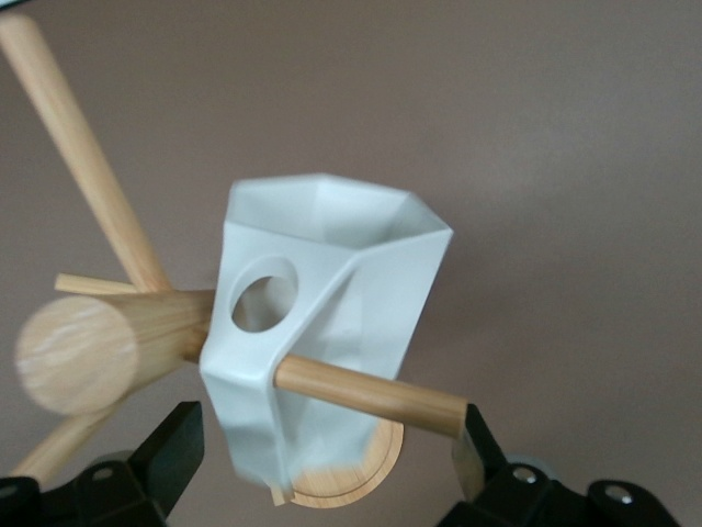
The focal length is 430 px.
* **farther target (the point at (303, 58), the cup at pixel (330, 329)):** The point at (303, 58).
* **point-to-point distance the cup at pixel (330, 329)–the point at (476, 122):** 32.4cm.
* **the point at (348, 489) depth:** 36.7cm.
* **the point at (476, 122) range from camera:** 39.1cm.
